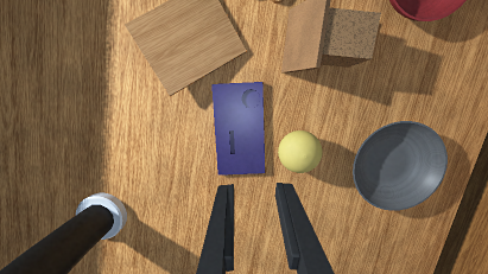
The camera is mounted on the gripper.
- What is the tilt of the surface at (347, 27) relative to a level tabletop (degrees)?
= 0
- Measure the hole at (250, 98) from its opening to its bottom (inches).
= 0.2
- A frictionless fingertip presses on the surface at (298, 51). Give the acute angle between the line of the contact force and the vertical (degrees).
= 66
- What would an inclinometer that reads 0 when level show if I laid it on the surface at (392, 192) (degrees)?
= 38
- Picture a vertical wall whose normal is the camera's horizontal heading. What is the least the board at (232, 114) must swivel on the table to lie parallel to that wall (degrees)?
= 88
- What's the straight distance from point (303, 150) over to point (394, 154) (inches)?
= 7.7
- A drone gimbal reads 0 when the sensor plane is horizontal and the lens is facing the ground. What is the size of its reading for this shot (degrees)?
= 8
